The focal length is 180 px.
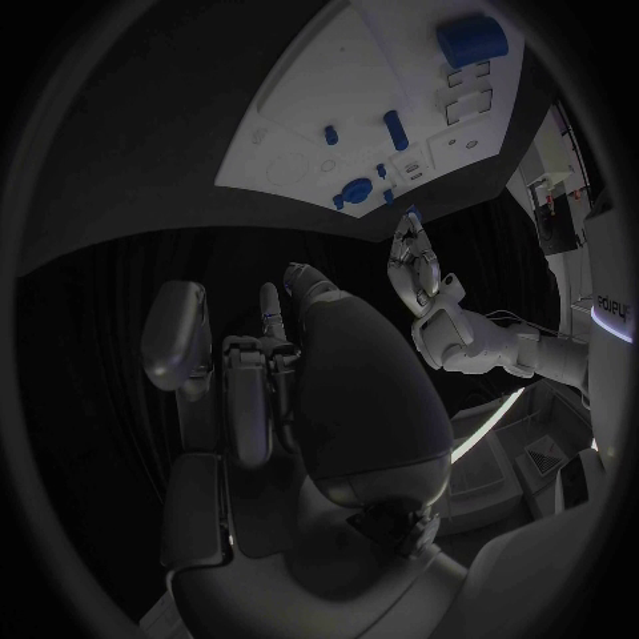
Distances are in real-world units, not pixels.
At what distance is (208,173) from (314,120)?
0.142 metres

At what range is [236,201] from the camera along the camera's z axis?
25.3 centimetres

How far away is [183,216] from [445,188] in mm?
606

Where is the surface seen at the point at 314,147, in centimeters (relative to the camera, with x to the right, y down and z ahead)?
(-0.1, -17.9, 19.1)

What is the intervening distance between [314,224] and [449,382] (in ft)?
3.825

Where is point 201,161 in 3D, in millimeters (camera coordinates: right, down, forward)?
(-134, -149, 153)

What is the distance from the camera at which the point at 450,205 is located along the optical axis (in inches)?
19.35

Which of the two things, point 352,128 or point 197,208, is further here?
point 197,208

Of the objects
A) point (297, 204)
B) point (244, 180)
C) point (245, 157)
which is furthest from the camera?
point (297, 204)

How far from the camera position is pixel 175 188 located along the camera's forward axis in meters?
0.166

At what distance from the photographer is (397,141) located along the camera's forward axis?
0.465 ft

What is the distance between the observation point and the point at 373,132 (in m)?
0.164

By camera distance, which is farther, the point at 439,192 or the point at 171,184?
the point at 439,192

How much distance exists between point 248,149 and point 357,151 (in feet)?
0.460

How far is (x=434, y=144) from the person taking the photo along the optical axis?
0.192m

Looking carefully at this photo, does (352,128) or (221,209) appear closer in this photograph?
(352,128)

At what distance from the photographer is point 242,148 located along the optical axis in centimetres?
15.7

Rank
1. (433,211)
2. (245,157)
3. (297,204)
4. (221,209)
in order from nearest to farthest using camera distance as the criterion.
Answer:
(245,157), (221,209), (297,204), (433,211)

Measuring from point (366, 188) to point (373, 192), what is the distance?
0.209 feet

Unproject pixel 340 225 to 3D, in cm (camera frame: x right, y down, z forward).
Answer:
(7.5, -22.8, 51.2)

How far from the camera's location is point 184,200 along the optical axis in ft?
0.635

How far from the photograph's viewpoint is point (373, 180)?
11.75 inches

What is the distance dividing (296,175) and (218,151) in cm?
11.9
